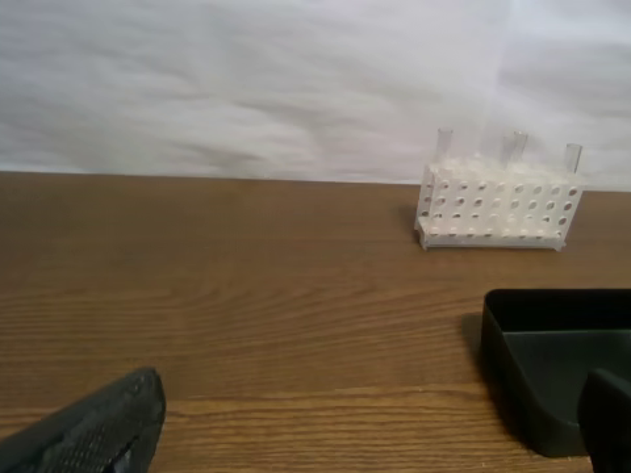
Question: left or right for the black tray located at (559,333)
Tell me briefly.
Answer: Right, I think.

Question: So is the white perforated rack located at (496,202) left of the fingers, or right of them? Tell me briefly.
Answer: Right, that's it.

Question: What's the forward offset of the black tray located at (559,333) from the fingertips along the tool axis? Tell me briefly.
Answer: Approx. 240 millimetres.

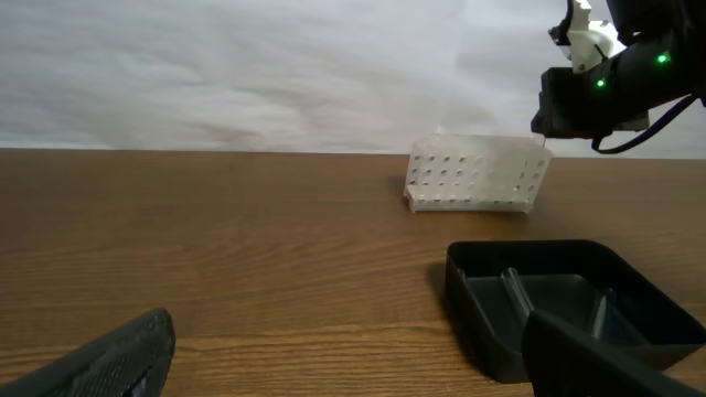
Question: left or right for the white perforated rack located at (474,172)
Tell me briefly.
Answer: Right, I think.

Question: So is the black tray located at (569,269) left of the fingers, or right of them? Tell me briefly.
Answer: Right, that's it.

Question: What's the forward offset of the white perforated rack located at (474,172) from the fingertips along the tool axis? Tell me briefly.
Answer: Approx. 382 millimetres.

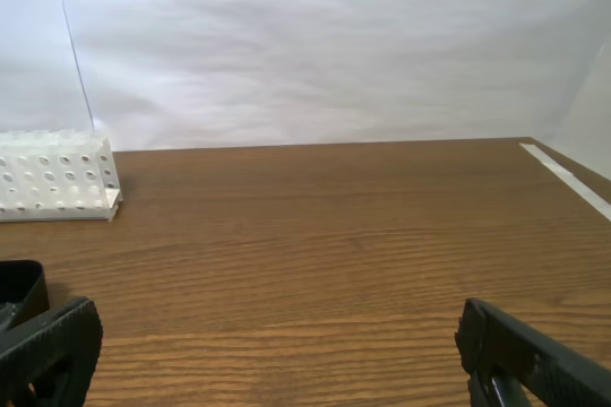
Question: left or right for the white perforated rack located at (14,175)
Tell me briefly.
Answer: Left, I think.

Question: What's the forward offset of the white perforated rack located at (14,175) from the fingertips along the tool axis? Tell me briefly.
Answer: Approx. 278 millimetres.

